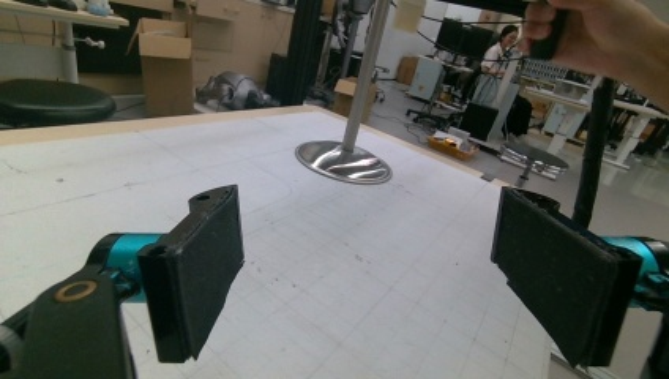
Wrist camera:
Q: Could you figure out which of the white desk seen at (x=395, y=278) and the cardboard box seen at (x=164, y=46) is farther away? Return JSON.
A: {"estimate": "cardboard box"}
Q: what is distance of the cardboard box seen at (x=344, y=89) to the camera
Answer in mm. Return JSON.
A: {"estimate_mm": 2776}
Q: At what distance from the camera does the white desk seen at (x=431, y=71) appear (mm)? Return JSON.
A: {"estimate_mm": 3643}
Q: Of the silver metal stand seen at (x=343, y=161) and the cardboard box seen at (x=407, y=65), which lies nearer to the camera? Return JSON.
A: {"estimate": "silver metal stand"}
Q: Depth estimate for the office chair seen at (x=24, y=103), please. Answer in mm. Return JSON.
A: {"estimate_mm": 908}
